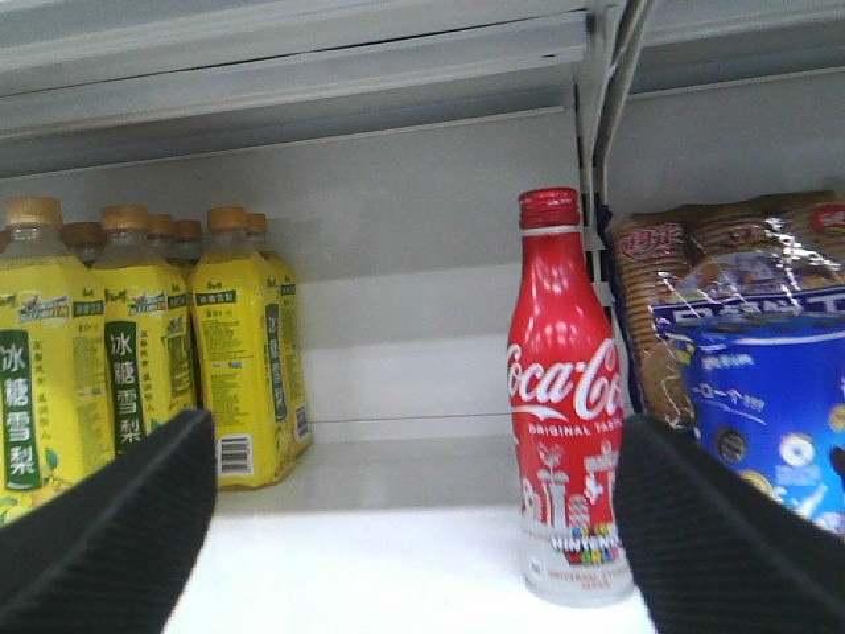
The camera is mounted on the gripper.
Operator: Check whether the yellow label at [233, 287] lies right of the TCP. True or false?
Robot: false
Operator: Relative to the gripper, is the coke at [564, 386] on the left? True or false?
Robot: false
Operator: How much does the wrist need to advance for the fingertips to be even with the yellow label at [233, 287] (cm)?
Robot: 35.4cm along the approach axis.
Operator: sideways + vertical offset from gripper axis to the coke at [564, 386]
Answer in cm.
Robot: It's 6.4cm right and 6.9cm down.
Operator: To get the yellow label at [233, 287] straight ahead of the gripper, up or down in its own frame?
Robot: Go down.
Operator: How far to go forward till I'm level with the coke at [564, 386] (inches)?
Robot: 5.9in.
